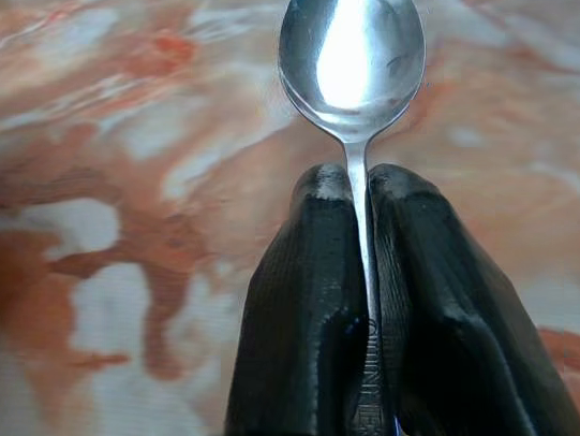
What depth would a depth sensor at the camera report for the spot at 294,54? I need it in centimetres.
about 11.7 cm
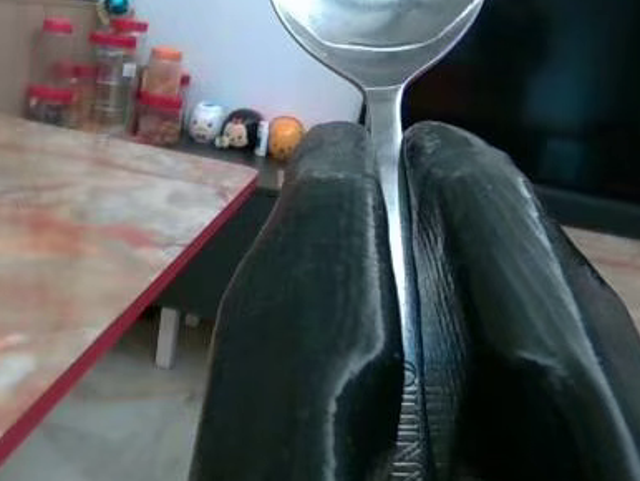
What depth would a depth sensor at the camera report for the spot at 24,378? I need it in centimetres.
about 35.5 cm
